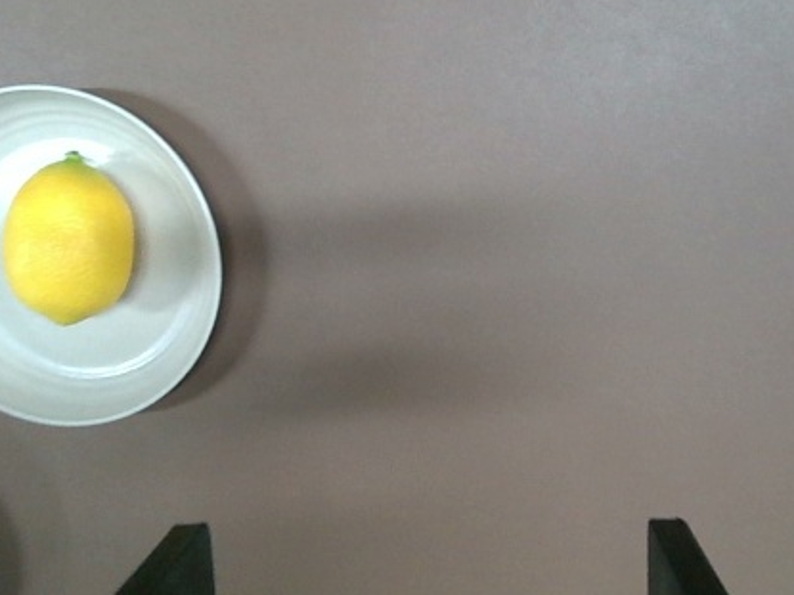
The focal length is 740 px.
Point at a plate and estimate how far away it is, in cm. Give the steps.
Pixel: (104, 368)
Edges: (52, 87), (52, 423)
Size in pixels = 423 − 87 = 336 px
True size ≈ 19.9 cm
Distance from the camera = focal length × true size ÷ size in pixels = 740 × 19.9 ÷ 336 = 43.8 cm
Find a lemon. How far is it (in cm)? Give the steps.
Pixel: (69, 230)
Edges: (16, 296), (120, 191)
Size in pixels = √((120 − 16)² + (296 − 191)²) = 148 px
True size ≈ 7.5 cm
Distance from the camera = focal length × true size ÷ size in pixels = 740 × 7.5 ÷ 148 = 37.5 cm
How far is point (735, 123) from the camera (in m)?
0.407
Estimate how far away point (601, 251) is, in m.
0.425
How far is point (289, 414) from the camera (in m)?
0.456
